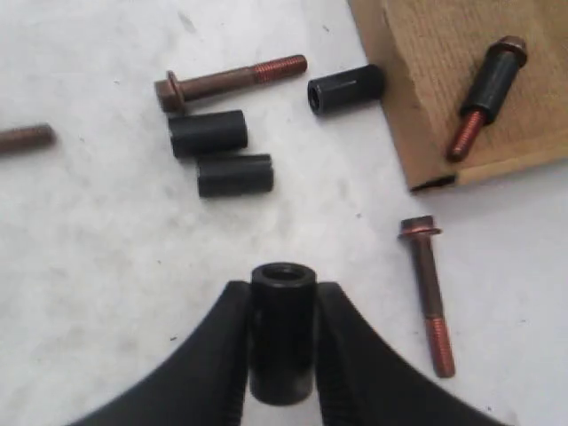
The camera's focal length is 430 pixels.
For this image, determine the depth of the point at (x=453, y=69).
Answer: 9.1 inches
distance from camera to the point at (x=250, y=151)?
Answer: 8.0 inches
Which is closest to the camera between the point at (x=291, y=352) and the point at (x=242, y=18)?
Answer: The point at (x=291, y=352)
